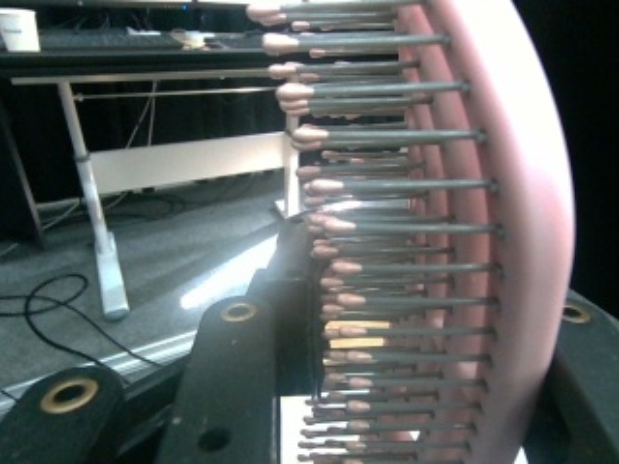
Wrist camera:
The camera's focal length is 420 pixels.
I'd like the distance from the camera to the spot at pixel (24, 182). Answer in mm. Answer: 1328 mm
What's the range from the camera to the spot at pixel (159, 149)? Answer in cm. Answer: 152 cm
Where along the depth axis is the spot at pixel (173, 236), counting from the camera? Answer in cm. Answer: 174 cm
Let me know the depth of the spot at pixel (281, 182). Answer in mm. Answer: 2193 mm
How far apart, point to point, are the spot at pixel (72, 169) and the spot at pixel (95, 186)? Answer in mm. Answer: 347 mm
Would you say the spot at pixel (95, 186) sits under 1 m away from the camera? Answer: no
